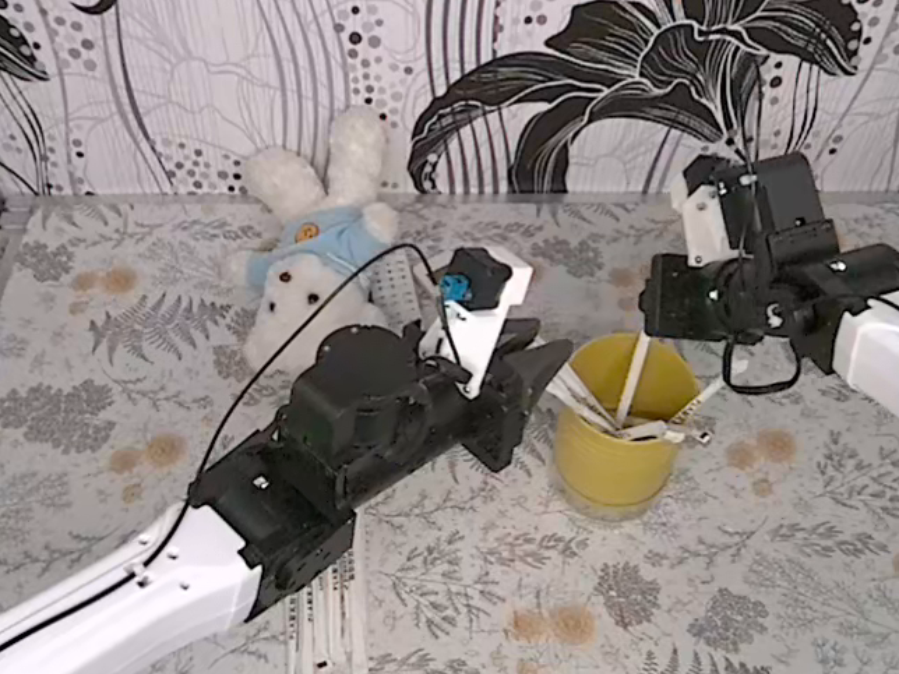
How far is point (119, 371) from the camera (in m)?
1.08
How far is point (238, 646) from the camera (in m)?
0.90
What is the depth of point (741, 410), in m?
1.04
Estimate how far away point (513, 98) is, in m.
1.19
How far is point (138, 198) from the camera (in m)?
1.26
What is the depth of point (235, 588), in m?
0.54
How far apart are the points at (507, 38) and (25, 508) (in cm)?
69.1
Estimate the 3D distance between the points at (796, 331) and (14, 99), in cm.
90.5
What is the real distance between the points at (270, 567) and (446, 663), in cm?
38.6
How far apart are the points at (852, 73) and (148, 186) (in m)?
0.84
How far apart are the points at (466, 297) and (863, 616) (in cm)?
54.7
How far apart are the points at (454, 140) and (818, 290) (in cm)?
64.9
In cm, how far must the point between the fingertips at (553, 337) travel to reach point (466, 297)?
13.9
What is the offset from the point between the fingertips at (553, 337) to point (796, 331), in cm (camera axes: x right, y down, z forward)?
14.1, -0.7, -9.1
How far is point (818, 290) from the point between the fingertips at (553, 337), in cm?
18.6
